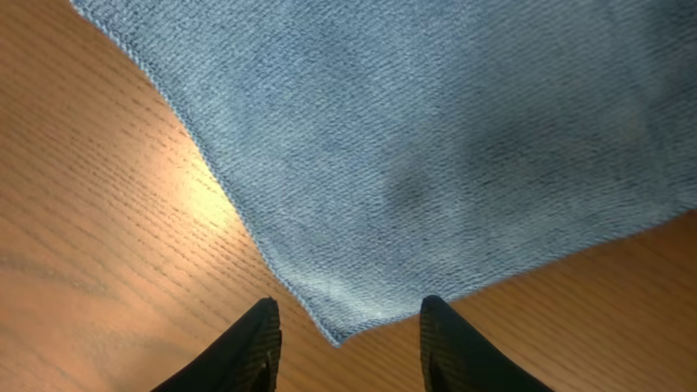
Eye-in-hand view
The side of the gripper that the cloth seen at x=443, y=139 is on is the right.
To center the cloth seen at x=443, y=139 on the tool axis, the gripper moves 3.6 centimeters to the right and 3.6 centimeters up.
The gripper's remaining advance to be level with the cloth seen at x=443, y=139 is 5.4 centimeters.
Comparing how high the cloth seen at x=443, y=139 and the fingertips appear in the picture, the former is higher.
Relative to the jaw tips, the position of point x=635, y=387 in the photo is lower.
